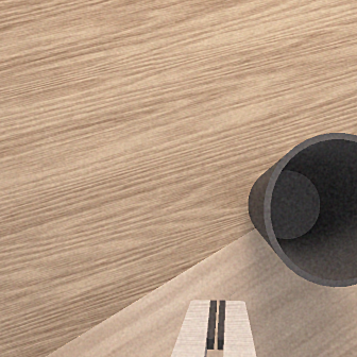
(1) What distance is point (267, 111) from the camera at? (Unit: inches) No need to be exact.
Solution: ~12 in
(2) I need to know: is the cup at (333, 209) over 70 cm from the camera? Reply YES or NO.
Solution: NO
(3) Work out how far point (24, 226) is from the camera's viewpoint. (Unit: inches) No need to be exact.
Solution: ~12 in
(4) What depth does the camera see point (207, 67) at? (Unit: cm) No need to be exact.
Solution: ~31 cm
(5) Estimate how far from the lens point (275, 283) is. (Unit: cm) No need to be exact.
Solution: ~31 cm
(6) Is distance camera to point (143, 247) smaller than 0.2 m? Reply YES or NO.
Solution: NO
